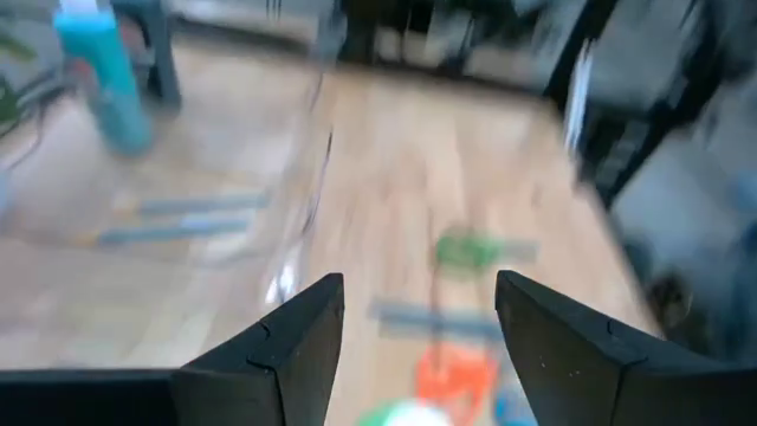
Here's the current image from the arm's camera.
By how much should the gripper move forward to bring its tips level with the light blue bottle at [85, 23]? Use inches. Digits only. 11.3
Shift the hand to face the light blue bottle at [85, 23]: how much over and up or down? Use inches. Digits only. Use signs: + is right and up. (-11.0, 4.1)
